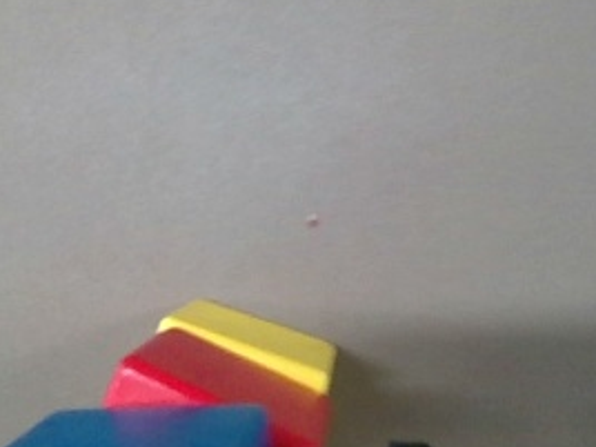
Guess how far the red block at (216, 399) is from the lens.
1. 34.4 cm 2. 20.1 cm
2
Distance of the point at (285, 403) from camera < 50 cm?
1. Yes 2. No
1
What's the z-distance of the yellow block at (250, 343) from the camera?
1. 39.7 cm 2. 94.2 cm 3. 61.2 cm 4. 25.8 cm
4
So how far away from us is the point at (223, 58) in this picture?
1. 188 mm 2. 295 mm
2
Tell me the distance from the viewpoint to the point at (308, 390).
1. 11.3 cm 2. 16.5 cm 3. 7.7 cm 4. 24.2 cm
4
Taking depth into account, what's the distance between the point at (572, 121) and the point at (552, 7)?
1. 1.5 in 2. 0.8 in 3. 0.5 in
1
